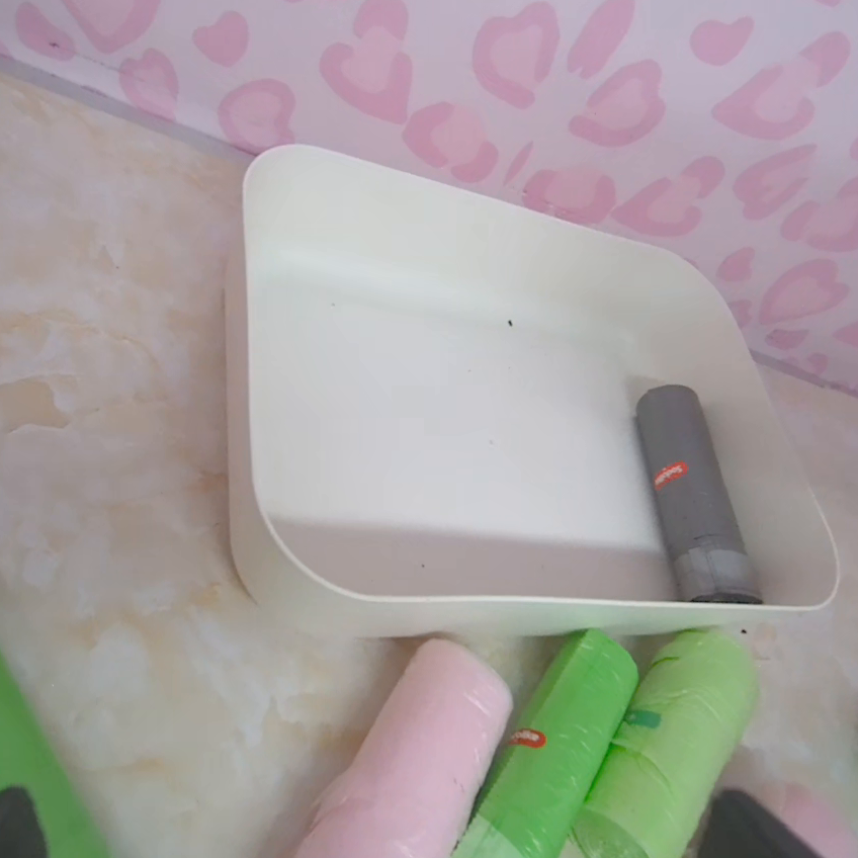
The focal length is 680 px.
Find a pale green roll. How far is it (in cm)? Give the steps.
Location: (509, 844)
Edges: (495, 769), (579, 809)
Apparent size = sqrt((579 - 495)^2 + (809 - 769)^2) = 93 px
True size ≈ 4.0 cm
Depth = focal length * true size / apparent size = 680 * 4.0 / 93 = 29.2 cm
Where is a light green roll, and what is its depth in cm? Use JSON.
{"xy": [691, 709], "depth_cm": 34.5}
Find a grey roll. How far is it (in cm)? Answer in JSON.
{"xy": [711, 566], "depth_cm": 41.0}
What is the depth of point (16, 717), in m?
0.239
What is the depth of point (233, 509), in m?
0.328
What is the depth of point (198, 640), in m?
0.312
